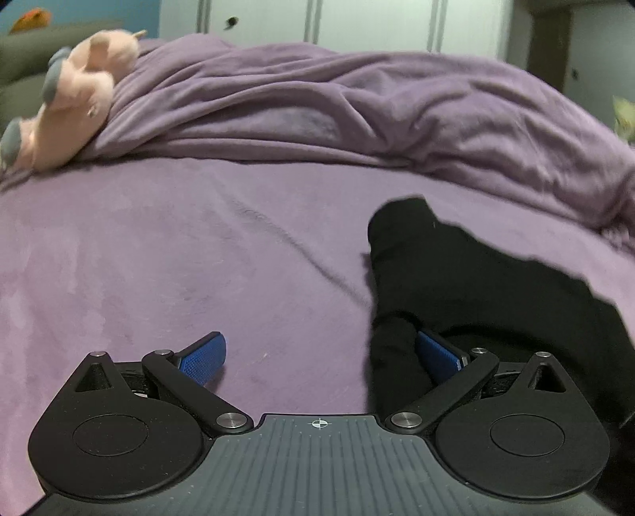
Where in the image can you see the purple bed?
[199,254]

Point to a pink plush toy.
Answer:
[75, 99]

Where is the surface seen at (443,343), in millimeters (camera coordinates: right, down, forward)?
(53, 35, 114)

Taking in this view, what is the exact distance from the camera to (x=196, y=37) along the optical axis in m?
0.66

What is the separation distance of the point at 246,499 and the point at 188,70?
2.263 feet

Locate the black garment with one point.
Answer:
(488,286)

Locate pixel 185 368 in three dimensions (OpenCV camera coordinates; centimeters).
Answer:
(-4.8, 3.9, 9.5)

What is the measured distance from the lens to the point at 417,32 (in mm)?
1414

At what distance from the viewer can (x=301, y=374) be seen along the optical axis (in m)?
0.16

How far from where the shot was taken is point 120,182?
371 millimetres

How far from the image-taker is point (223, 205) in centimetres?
31.7

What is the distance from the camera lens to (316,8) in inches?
56.31

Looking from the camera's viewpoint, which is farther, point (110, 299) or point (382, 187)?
point (382, 187)

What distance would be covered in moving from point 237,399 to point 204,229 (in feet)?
0.61

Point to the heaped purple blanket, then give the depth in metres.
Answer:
[356,111], 0.422 metres

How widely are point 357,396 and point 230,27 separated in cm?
234.8

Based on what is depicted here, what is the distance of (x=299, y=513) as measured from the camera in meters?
0.04

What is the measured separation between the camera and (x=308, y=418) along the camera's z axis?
6.4 cm

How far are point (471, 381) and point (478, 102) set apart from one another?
1.625 ft

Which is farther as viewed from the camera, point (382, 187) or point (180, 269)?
point (382, 187)
